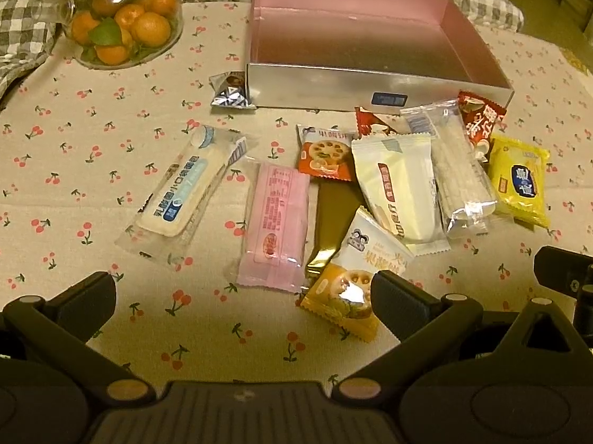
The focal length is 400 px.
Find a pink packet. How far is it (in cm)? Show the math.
Position in the image: (275, 228)
Opposite edges: (248, 222), (307, 231)
Size in pixels = √((307 - 248)² + (231 - 222)²) = 60 px
Actual size ≈ 3.7 cm
Depth = focal length × actual size / size in pixels = 400 × 3.7 / 60 = 24.7 cm
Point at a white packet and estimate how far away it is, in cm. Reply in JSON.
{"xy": [397, 189], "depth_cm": 25.1}
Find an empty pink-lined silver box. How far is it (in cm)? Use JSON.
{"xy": [357, 85], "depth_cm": 31.2}
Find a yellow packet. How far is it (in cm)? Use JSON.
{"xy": [519, 183], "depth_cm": 25.5}
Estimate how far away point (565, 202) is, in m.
0.269
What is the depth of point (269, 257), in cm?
22.6
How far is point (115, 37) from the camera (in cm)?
36.3
